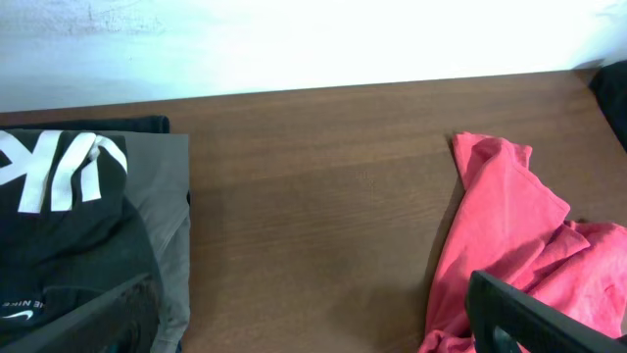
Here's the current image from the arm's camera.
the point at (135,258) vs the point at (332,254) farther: The point at (332,254)
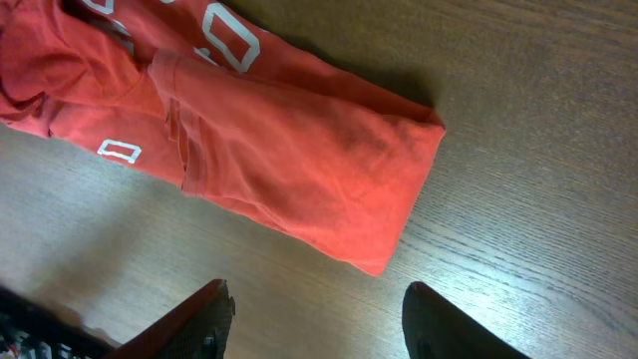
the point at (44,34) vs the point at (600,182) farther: The point at (44,34)
